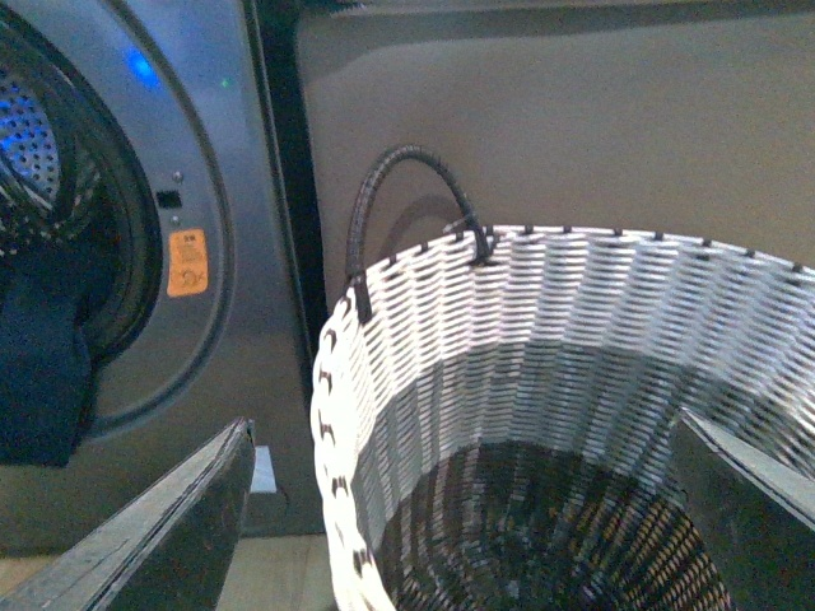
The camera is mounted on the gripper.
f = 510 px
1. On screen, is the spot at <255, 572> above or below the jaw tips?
Below
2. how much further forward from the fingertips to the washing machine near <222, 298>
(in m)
About 0.257 metres
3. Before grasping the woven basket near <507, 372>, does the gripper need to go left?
Nope
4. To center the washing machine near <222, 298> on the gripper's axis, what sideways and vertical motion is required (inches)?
Left 5.8 inches; down 4.4 inches
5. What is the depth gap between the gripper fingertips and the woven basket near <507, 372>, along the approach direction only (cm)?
About 23.9 centimetres
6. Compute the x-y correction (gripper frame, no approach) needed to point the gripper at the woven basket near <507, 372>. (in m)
Right 0.068 metres; down 0.166 metres
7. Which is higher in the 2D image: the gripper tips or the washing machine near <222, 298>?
The washing machine near <222, 298>
